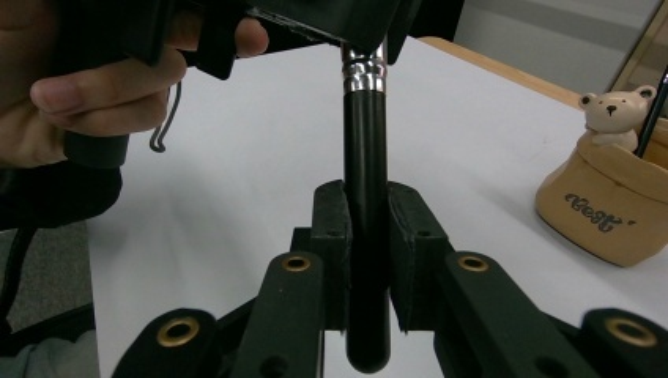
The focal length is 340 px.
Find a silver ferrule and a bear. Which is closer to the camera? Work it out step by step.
Silver ferrule: at (364, 66), depth ≈ 8.1 cm
Bear: at (615, 109), depth ≈ 19.5 cm
Compare the depths: 8.1 < 19.5
Closer to the camera: silver ferrule
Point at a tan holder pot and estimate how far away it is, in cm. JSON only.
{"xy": [602, 197], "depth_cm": 21.3}
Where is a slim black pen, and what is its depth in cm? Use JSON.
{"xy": [646, 142], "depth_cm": 22.3}
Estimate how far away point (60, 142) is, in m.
0.151
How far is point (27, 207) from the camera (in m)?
0.174
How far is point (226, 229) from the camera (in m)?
0.248
